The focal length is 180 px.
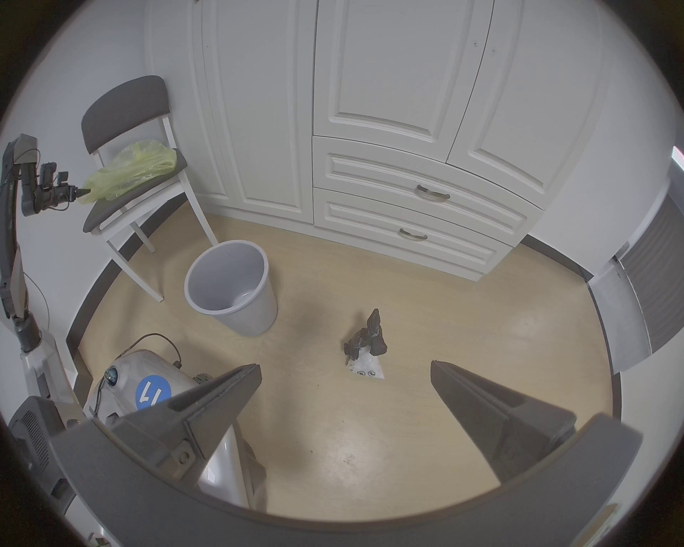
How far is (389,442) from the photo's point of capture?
0.402 meters

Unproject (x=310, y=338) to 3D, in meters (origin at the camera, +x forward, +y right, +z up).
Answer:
(0.573, -0.099, -0.205)

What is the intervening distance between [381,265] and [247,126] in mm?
737

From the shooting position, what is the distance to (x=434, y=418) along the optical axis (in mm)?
441

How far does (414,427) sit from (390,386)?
14.9 cm

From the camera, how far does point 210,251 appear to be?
0.448 metres

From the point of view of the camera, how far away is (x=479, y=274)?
0.717 m

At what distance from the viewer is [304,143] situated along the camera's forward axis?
0.497m

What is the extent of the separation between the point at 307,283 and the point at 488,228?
2.271 feet

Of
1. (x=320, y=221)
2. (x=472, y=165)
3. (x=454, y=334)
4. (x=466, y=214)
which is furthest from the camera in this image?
(x=320, y=221)

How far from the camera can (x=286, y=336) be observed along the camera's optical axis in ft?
1.868

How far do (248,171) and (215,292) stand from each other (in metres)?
0.478

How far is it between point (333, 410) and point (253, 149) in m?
0.888

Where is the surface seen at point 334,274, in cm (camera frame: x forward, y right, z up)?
(72.9, -2.7, -0.1)

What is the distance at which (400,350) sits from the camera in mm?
571

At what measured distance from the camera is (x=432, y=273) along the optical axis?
0.777m

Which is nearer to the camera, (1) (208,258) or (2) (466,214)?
(1) (208,258)

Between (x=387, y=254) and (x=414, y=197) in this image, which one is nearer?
(x=414, y=197)

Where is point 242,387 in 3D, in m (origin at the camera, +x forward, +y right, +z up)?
(0.071, -0.046, -0.053)

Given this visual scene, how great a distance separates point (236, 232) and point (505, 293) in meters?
1.401

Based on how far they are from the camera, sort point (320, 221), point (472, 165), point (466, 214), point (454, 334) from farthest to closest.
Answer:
point (320, 221)
point (454, 334)
point (466, 214)
point (472, 165)

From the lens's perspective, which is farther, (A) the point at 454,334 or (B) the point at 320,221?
(B) the point at 320,221

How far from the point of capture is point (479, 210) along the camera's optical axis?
0.498 metres
